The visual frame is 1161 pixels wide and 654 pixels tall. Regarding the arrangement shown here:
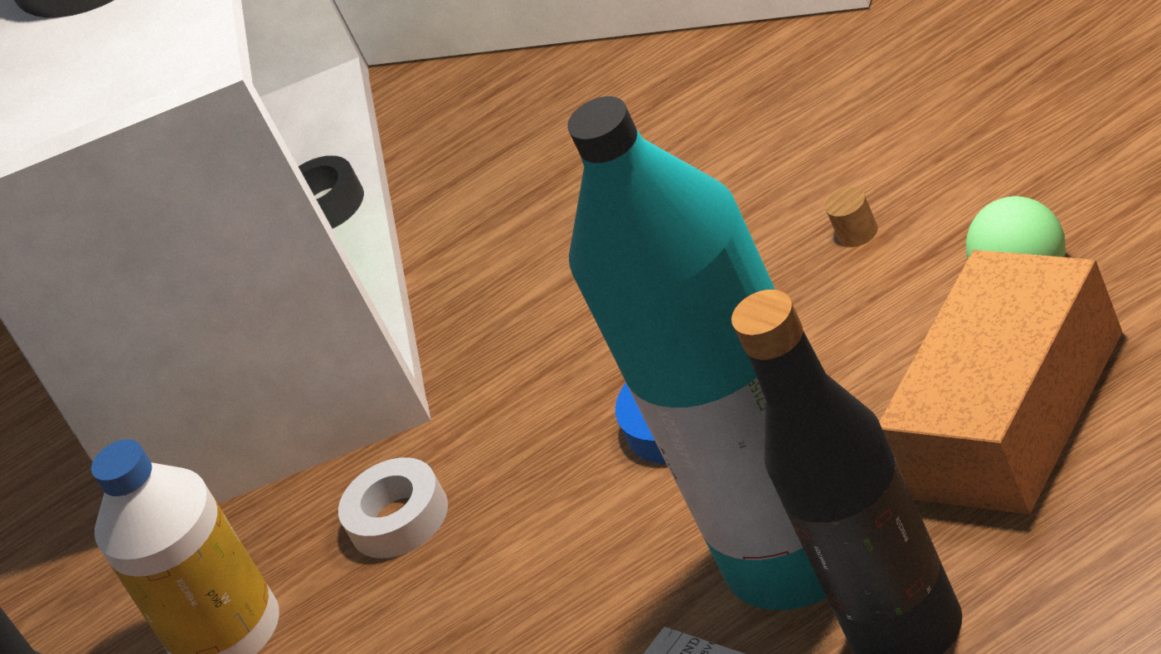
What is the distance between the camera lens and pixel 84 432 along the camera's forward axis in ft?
6.94

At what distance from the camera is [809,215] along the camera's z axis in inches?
84.94

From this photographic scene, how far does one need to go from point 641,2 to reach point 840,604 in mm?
589

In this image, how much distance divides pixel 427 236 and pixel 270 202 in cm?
25.3

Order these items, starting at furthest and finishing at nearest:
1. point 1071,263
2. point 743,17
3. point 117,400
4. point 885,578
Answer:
1. point 743,17
2. point 117,400
3. point 1071,263
4. point 885,578

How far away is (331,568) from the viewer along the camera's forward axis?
2087 millimetres

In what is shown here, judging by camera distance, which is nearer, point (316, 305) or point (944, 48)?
point (316, 305)

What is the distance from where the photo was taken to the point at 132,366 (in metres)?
2.09

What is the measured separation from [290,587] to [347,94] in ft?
1.38

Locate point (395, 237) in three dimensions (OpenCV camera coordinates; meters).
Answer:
(-0.114, -0.055, 2.279)

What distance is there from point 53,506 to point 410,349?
0.785ft

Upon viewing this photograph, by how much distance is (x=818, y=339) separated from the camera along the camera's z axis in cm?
207.7

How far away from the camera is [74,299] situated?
2055 millimetres

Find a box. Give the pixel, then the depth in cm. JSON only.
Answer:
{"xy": [1001, 380], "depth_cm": 191.7}

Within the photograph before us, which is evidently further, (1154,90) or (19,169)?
(1154,90)

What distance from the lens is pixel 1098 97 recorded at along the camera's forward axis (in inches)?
84.24

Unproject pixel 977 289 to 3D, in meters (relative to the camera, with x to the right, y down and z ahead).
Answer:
(0.212, -0.020, 1.974)

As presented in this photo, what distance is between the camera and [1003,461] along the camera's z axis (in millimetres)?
1895
